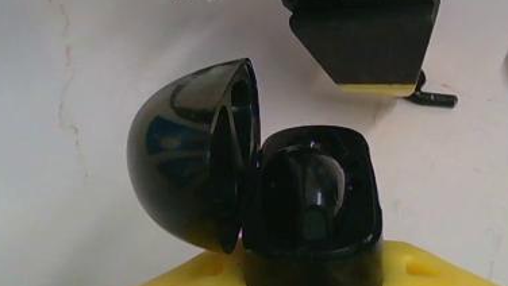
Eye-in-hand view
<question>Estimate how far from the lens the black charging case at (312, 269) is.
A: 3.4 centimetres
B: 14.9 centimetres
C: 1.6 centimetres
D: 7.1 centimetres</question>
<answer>D</answer>
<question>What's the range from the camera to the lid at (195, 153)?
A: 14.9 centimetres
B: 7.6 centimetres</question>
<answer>B</answer>
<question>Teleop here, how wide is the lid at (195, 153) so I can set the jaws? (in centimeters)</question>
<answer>2.3 centimetres</answer>
